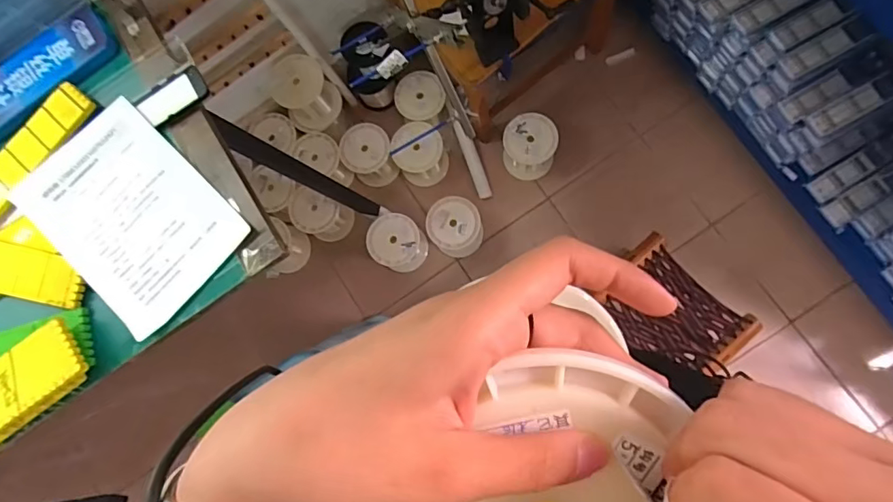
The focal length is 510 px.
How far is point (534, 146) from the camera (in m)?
1.256
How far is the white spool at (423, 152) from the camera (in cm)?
135.9
